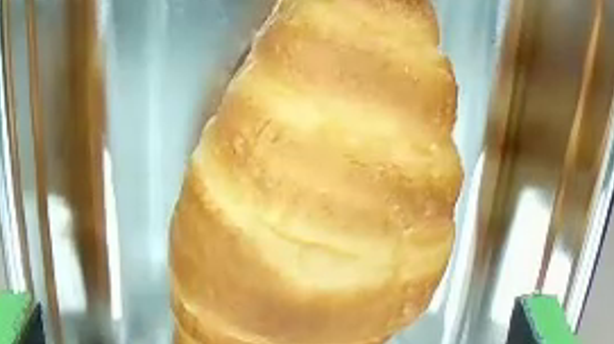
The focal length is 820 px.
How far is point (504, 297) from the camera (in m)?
0.210
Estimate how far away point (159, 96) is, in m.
0.211
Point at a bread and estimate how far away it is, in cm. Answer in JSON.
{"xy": [311, 231], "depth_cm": 17.2}
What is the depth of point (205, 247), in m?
0.182
